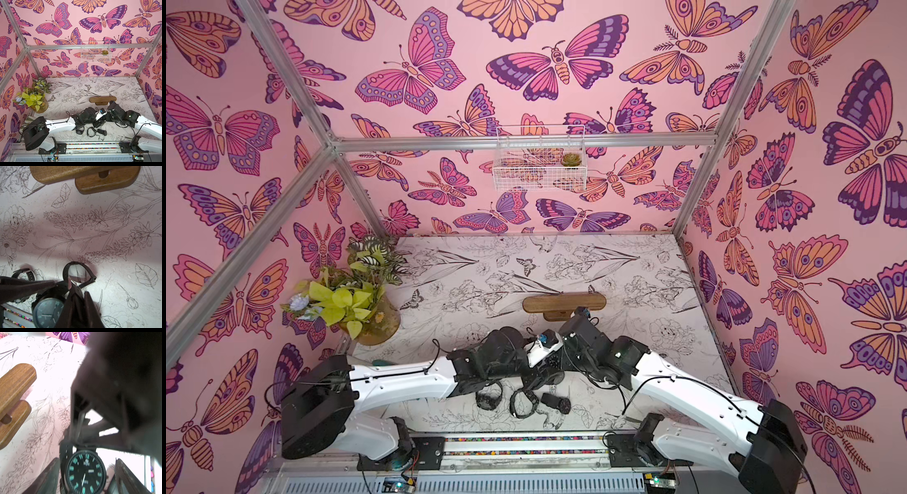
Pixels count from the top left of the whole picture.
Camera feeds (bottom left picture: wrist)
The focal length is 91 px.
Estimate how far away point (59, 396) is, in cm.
29.5
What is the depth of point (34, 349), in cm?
42.8
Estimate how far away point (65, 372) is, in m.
0.357
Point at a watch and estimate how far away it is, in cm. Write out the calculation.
Pixel: (86, 472)
Opposite edges: (64, 471), (106, 471)
Size in pixels = 106 − 64 = 42 px
Actual size ≈ 4.0 cm
Distance from the camera = focal length × actual size ÷ size in pixels = 91 × 4.0 ÷ 42 = 8.7 cm
